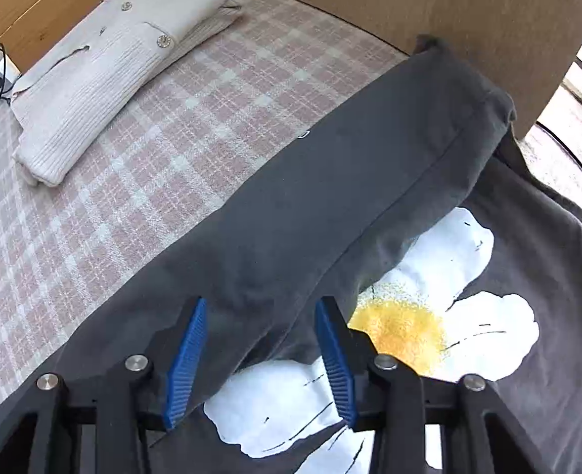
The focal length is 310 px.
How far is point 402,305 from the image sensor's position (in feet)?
0.543

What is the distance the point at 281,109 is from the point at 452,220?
0.141m

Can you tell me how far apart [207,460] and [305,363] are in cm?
8.1

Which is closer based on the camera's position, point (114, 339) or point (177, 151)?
point (114, 339)

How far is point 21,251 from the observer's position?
0.660 ft

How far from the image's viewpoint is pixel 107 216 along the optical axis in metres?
0.200

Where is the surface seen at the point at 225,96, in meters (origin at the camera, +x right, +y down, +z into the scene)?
(-0.050, -0.110, 0.223)

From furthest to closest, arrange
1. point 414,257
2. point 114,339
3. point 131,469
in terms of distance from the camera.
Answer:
point 414,257 → point 114,339 → point 131,469

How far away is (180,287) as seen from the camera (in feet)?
0.431

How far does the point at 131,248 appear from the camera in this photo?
0.627ft

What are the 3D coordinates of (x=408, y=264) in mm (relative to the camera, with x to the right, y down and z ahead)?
(69, 16, 173)

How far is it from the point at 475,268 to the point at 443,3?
0.194 metres

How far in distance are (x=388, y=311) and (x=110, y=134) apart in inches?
9.94

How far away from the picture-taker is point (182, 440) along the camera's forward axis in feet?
0.461

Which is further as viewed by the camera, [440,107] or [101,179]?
[101,179]

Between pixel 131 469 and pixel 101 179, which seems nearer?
pixel 131 469

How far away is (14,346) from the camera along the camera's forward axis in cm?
17.4

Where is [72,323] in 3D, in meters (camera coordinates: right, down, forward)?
(-0.155, 0.065, 0.177)

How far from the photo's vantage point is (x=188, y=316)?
3.67 inches

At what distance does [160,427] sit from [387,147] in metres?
0.154

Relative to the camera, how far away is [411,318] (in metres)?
0.164

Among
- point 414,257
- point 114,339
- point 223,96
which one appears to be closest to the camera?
point 114,339

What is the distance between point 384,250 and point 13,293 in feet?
0.965
